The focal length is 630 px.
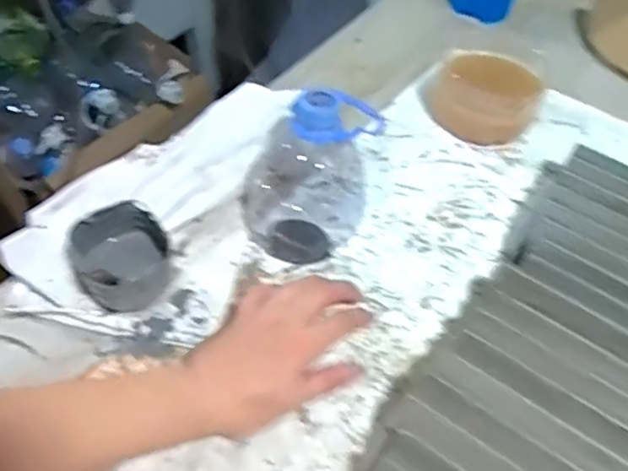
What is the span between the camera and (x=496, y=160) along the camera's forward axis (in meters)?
0.605

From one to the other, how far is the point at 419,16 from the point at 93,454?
1.968ft

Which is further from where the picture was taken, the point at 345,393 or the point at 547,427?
the point at 345,393

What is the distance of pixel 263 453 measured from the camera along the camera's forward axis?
0.422 metres

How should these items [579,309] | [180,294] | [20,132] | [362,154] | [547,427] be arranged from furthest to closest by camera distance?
[20,132], [362,154], [180,294], [579,309], [547,427]

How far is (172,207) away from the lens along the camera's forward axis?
0.526 metres

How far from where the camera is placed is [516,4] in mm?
771

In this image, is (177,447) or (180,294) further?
(180,294)

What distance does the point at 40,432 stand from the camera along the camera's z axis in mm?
310

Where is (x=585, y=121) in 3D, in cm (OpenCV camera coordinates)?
(26.9, -11.4, 62.9)

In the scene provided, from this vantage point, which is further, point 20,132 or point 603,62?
point 20,132

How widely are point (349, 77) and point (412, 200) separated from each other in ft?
0.606

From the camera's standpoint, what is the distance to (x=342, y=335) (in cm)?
45.9

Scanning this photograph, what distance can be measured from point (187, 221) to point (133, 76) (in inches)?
34.58

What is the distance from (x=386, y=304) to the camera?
49.8 centimetres

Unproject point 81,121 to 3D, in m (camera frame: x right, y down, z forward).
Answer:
(-0.448, -0.220, 1.221)

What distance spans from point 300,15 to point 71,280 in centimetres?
128.3

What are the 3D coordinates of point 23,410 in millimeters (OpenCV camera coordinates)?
(-141, 85, 307)

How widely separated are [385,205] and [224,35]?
121.3cm

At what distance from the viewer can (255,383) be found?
406mm

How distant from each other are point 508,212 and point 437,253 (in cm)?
8.3

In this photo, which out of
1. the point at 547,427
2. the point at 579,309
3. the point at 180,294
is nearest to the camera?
the point at 547,427

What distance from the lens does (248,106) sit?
0.534m
